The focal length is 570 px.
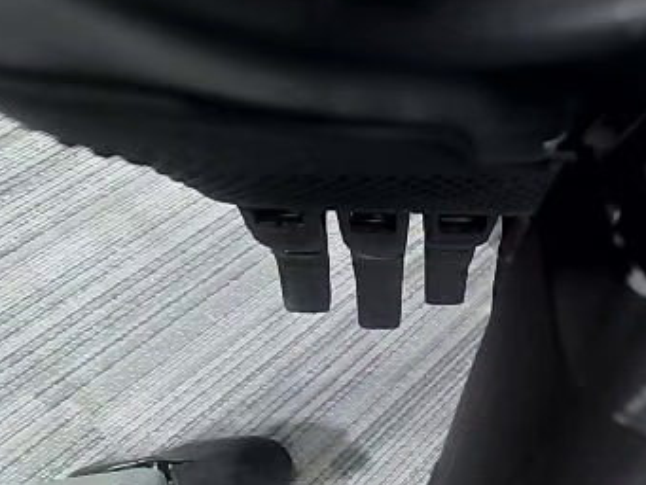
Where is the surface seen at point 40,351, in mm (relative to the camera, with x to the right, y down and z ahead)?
(-257, 105, 596)

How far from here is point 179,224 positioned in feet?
2.162

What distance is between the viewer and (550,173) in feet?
0.216

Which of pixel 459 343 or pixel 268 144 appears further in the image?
pixel 459 343

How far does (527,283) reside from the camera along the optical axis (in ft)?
0.208

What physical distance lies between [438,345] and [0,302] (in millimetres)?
432

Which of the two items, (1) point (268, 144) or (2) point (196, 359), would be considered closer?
(1) point (268, 144)

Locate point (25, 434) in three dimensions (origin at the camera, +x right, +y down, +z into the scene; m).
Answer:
(-0.263, 0.176, 0.571)

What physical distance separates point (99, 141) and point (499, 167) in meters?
0.044

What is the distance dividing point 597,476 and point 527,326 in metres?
0.018

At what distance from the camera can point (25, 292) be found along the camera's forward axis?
2.005 feet

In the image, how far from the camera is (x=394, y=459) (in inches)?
24.10

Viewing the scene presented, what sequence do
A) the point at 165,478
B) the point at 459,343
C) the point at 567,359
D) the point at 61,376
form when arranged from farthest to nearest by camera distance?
the point at 459,343, the point at 61,376, the point at 165,478, the point at 567,359

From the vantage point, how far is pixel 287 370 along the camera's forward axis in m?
0.626

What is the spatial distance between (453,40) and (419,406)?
2.048 feet

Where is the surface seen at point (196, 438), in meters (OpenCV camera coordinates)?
(-0.123, 0.195, 0.590)

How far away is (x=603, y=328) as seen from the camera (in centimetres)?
5.5

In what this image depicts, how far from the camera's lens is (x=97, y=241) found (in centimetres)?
63.8

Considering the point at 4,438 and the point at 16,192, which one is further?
the point at 16,192

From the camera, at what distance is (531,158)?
0.205 ft

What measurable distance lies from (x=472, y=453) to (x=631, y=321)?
0.089 ft

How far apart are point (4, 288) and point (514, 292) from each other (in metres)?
0.628

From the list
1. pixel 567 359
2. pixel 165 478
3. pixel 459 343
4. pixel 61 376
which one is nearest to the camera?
pixel 567 359
